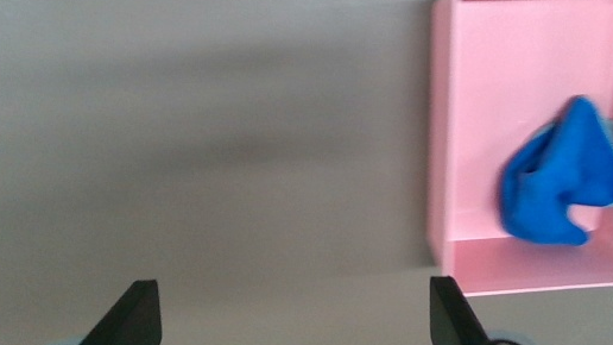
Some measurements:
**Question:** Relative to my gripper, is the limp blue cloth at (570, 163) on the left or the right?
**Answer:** right

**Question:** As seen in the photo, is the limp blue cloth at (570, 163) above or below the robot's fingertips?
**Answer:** above

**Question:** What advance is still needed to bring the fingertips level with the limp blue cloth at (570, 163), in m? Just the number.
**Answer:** 0.342

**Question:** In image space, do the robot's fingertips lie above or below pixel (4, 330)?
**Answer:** above

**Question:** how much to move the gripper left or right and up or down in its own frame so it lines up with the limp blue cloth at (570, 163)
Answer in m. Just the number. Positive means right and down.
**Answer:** (0.287, 0.032)

